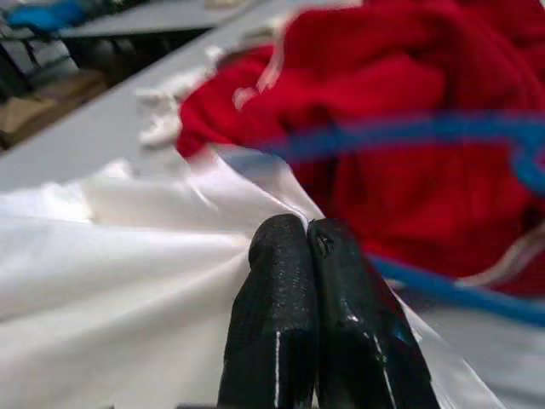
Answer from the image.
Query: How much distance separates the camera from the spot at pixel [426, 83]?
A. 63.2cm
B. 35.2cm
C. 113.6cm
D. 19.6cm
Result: D. 19.6cm
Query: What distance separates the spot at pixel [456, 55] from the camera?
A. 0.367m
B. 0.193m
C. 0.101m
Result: B. 0.193m
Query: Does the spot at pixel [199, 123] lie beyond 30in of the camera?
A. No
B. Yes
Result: A. No
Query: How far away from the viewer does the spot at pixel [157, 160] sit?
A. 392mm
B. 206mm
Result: A. 392mm
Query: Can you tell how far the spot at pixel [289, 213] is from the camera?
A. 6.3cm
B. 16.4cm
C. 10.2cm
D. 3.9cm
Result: C. 10.2cm
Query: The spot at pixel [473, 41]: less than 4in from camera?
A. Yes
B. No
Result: B. No
